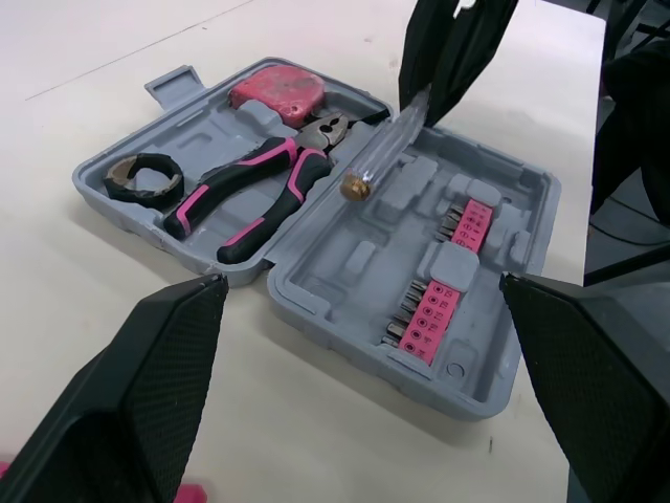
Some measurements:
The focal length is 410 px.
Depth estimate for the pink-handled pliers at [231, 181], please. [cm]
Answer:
24.5 centimetres.
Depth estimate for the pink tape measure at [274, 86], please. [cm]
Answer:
31.3 centimetres.
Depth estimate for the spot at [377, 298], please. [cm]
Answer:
21.0 centimetres.
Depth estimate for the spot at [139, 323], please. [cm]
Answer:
6.9 centimetres.
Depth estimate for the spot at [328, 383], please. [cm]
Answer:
18.4 centimetres.
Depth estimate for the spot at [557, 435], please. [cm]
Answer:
7.9 centimetres.
